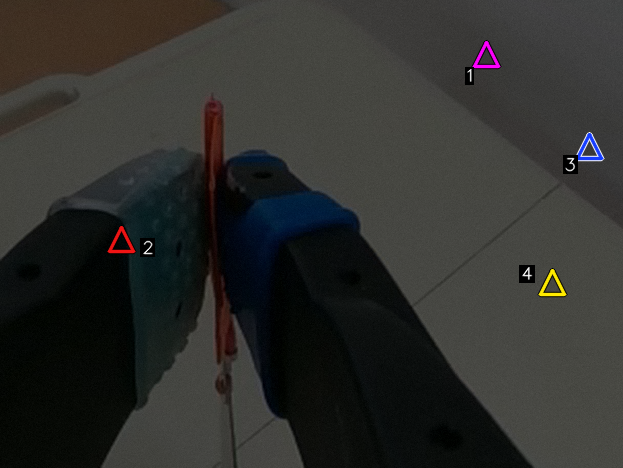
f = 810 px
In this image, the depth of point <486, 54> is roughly 73cm.
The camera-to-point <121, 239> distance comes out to 10cm.
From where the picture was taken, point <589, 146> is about 70cm away.
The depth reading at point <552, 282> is 52cm.
